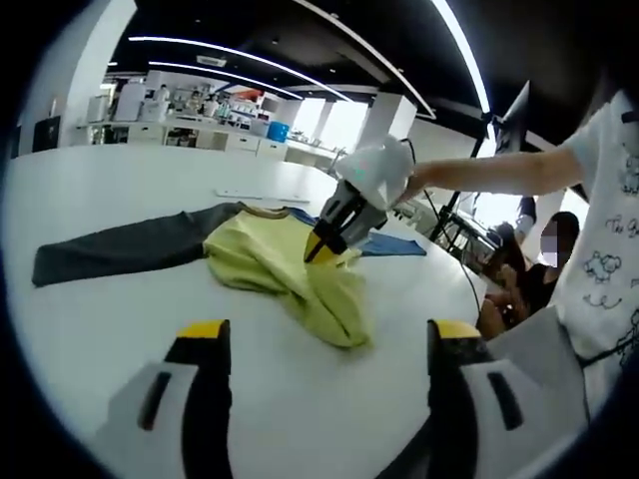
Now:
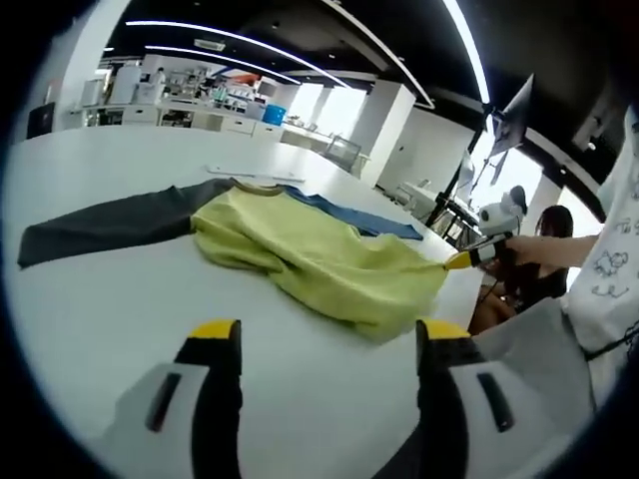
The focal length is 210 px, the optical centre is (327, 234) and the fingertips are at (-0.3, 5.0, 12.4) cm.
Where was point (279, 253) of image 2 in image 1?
[287, 277]
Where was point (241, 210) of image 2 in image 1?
[250, 234]
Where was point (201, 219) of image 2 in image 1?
[213, 244]
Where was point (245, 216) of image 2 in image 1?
[254, 240]
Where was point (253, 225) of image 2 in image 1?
[262, 249]
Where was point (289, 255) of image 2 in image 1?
[296, 279]
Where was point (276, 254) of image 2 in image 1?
[284, 278]
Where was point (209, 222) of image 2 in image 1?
[220, 247]
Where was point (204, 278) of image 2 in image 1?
[217, 302]
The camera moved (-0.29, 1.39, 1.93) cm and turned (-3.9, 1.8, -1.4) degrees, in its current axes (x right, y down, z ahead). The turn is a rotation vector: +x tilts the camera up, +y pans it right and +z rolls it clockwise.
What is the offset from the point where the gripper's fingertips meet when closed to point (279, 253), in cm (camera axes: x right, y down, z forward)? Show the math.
Match in image 1: (287, 277)
Lens distortion: small
With the camera's turn undone = (287, 277) rotated by (3.9, -1.8, 1.4) degrees = (280, 261)
Shift in y = 261 - 253 = 8 px, too small to triangulate
Depth by eye: about 25.0 cm
Right of the camera: about -5.9 cm
Down from the camera: about 2.4 cm
From the fingertips = (right, down, depth) - fingertips = (-5.9, 2.4, 25.0) - (-0.3, 5.0, 12.4) = (-5.6, -2.6, 12.6) cm
If I closed now, would that point be between the fingertips? no
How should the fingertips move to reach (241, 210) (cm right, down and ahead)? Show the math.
Match in image 1: (250, 234)
Lens distortion: small
With the camera's turn undone = (250, 234) rotated by (3.9, -1.8, 1.4) degrees = (242, 218)
Shift in y = 218 - 210 = 8 px, too small to triangulate
Depth by eye: about 32.8 cm
Right of the camera: about -14.4 cm
Down from the camera: about -4.1 cm
From the fingertips = (right, down, depth) - fingertips = (-14.4, -4.1, 32.8) - (-0.3, 5.0, 12.4) = (-14.1, -9.1, 20.4) cm
If I closed now, would that point be between the fingertips? no
